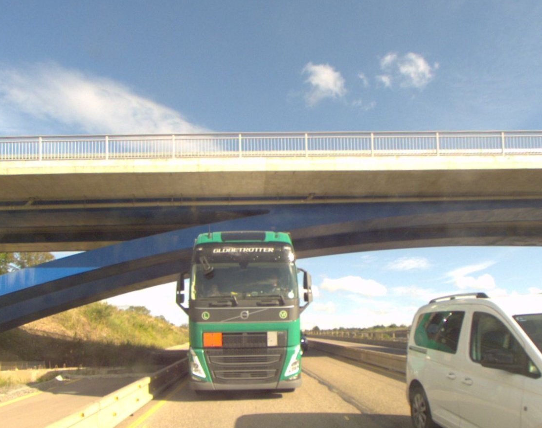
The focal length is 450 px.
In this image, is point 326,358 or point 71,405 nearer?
point 71,405

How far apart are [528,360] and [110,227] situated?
18.9 metres

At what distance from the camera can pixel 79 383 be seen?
42.4 feet

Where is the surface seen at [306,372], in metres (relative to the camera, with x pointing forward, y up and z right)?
(14.58, -5.40, 1.21)

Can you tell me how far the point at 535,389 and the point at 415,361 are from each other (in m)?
2.11

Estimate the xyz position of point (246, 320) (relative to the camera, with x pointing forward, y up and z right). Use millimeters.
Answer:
(8821, -2148, -502)

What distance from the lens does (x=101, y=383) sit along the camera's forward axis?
13.0 m

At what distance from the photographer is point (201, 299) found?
1025cm

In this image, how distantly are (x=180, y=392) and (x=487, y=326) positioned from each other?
8.14 meters

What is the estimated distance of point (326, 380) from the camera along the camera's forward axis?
1247 cm

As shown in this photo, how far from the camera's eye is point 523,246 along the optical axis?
89.3 feet

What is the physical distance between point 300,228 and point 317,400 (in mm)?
10791

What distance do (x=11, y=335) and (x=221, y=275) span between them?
2489 centimetres

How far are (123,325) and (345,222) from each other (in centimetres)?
2686

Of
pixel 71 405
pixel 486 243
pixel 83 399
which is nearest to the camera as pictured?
pixel 71 405

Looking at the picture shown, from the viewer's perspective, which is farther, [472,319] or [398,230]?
[398,230]

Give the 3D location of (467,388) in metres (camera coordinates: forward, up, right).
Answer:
(4.35, -1.76, 2.00)

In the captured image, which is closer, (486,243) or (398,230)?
(398,230)

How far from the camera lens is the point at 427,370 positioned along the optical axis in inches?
209

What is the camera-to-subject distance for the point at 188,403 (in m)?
9.06

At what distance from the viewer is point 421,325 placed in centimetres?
601

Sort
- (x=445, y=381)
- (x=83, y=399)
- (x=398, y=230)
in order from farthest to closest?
(x=398, y=230)
(x=83, y=399)
(x=445, y=381)

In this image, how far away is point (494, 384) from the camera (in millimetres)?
4079
